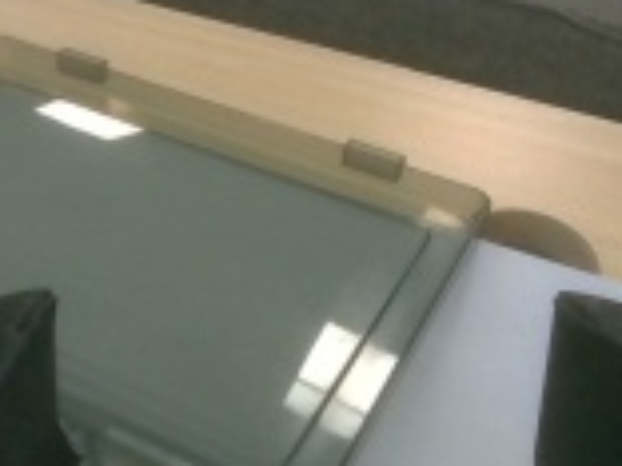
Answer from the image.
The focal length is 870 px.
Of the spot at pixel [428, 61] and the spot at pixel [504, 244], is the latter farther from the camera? nope
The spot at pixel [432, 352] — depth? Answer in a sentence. Its depth is about 24.9 cm.
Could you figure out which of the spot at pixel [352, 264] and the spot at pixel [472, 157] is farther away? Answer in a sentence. The spot at pixel [472, 157] sits farther back.
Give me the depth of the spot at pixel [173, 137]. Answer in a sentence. The camera is 30.2 cm from the spot at pixel [173, 137].
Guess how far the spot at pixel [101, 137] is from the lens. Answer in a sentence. That's 30.1 cm.
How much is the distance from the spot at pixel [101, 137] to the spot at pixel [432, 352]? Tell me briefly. Just about 13.8 cm.
